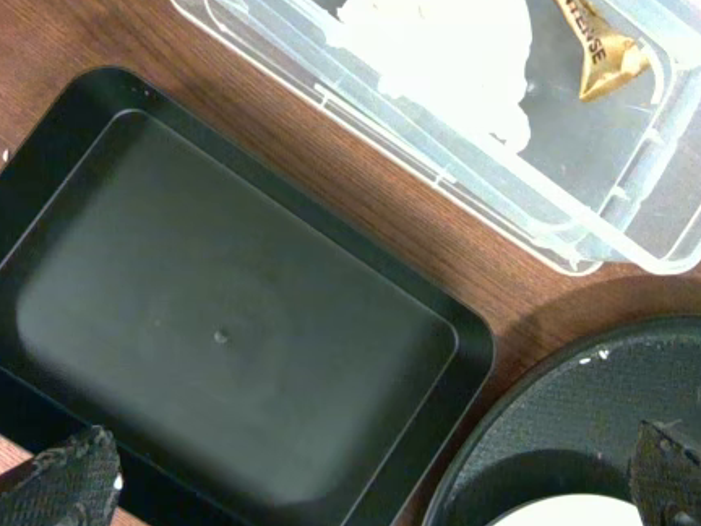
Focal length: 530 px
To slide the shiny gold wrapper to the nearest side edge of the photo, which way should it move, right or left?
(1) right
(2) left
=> 1
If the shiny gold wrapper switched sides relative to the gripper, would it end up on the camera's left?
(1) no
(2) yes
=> 2
